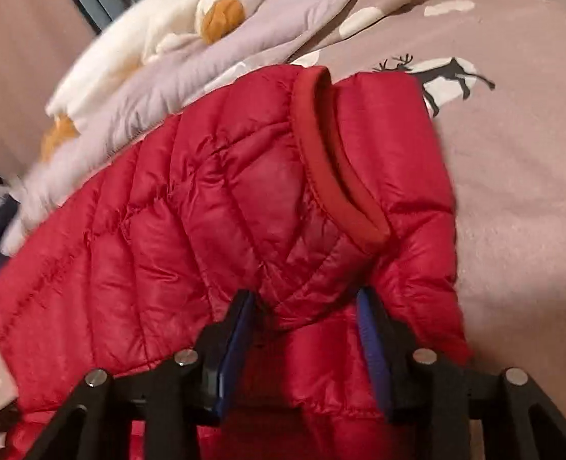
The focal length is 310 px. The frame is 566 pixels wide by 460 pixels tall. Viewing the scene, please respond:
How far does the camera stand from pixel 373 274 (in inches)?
4.21

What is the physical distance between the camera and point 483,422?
0.06m

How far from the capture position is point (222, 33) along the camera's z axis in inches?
18.98

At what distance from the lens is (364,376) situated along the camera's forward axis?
92 mm

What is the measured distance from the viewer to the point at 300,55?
30.7 cm

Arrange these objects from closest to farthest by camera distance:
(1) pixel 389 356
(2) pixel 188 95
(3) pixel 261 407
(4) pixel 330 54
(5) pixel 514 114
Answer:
(1) pixel 389 356 → (3) pixel 261 407 → (5) pixel 514 114 → (4) pixel 330 54 → (2) pixel 188 95

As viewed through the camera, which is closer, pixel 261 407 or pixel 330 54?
pixel 261 407

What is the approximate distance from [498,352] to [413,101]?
0.11 metres

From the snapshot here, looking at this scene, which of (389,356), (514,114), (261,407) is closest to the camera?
(389,356)

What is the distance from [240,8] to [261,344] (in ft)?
1.95

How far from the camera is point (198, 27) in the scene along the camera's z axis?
50.0 centimetres

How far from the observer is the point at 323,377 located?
9.6 centimetres

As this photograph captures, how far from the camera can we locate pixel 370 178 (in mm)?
113

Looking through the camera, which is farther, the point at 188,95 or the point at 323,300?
the point at 188,95

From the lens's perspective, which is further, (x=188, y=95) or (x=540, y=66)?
(x=188, y=95)

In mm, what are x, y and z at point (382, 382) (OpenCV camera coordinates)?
(25, 40, 72)

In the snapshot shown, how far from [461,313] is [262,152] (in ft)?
0.30

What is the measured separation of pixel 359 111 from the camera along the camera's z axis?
12.8 cm

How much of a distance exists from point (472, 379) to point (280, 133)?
10.5 centimetres

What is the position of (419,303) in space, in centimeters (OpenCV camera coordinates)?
(4.5, 2.5, 9.5)

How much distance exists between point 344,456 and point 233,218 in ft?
0.30

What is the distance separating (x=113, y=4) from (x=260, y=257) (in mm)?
1299

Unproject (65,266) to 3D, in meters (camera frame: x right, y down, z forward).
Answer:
(-0.136, 0.024, 0.159)
